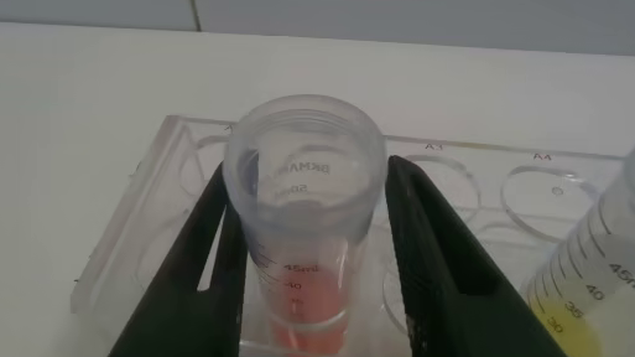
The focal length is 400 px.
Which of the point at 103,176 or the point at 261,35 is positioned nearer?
the point at 103,176

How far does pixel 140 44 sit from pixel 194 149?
13.4 centimetres

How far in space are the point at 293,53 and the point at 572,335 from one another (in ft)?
0.824

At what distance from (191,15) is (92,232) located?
19.4cm

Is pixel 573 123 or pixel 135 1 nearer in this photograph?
pixel 573 123

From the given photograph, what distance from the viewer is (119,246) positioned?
7.87 inches

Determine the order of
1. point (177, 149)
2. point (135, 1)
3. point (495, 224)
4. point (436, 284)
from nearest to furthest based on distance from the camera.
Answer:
1. point (436, 284)
2. point (495, 224)
3. point (177, 149)
4. point (135, 1)

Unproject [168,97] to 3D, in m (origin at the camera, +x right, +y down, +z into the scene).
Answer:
(-0.105, -0.057, 0.276)

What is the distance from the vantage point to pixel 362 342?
6.67 inches

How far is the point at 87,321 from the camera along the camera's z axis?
0.572 ft

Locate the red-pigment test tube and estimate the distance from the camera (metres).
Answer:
(307,242), 0.098 metres

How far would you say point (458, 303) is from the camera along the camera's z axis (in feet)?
0.246

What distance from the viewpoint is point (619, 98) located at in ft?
0.918

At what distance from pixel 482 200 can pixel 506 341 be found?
0.548 feet

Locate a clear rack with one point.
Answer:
[140, 224]

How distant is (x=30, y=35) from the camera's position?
32.5 centimetres

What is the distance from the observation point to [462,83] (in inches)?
11.35

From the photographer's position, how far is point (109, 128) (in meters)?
0.256

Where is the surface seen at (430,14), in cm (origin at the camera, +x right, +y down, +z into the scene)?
(8.0, -11.8, 29.7)
